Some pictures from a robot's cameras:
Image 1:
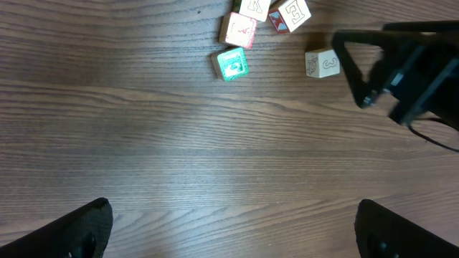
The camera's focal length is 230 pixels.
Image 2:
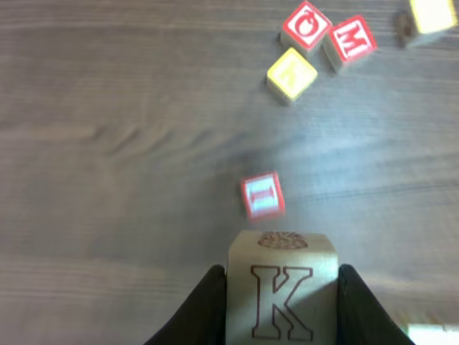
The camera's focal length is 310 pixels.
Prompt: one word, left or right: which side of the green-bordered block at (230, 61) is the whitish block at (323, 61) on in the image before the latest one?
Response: right

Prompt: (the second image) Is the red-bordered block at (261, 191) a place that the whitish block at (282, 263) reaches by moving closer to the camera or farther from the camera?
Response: farther

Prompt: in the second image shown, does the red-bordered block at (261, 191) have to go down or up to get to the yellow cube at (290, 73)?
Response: up

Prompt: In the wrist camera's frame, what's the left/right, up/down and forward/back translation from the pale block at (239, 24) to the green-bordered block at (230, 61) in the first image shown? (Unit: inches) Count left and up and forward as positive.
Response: [+0.4, -1.4, +0.4]

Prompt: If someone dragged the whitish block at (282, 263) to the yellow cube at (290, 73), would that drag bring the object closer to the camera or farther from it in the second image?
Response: farther

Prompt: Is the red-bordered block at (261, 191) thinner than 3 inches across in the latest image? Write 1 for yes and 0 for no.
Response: 1

